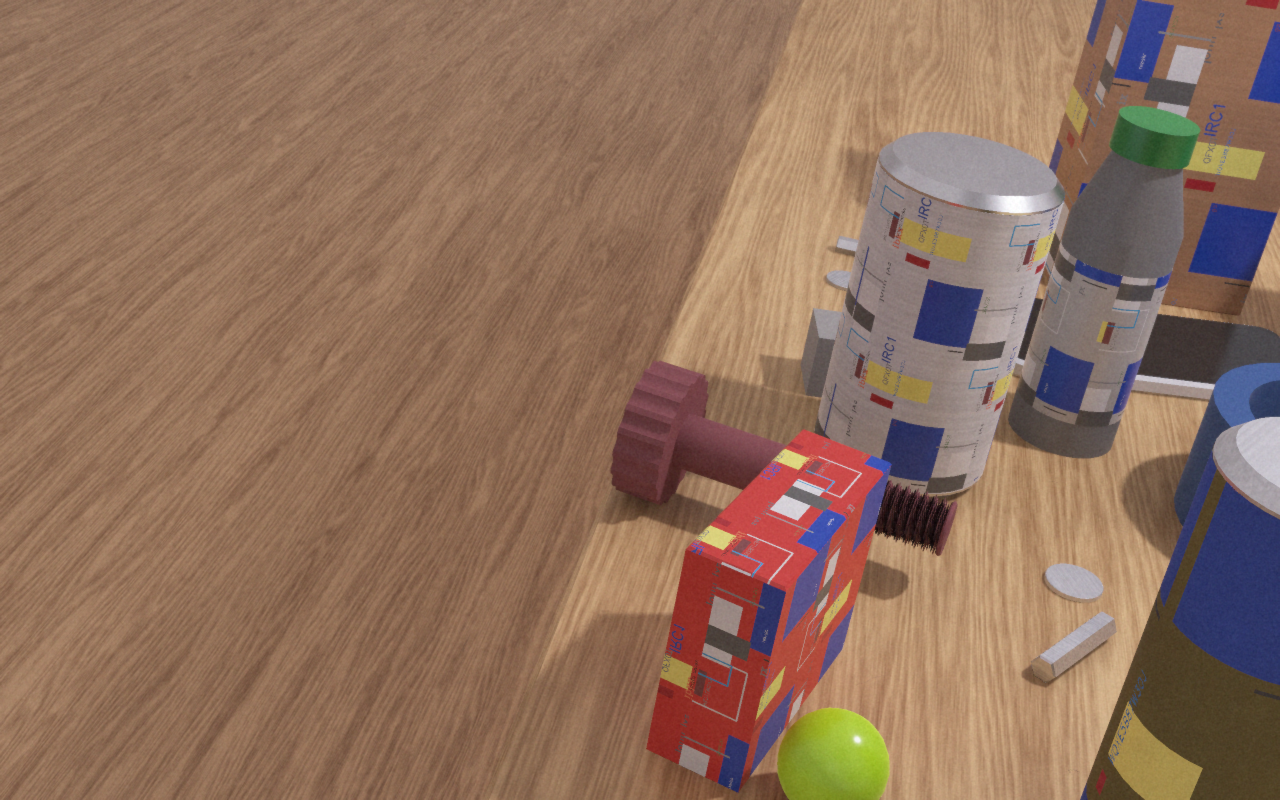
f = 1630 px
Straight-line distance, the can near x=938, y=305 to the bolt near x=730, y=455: 9 cm.
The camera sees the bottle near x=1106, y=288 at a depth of 61 cm.
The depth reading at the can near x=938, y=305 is 56 cm.
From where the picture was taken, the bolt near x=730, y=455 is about 55 cm away.
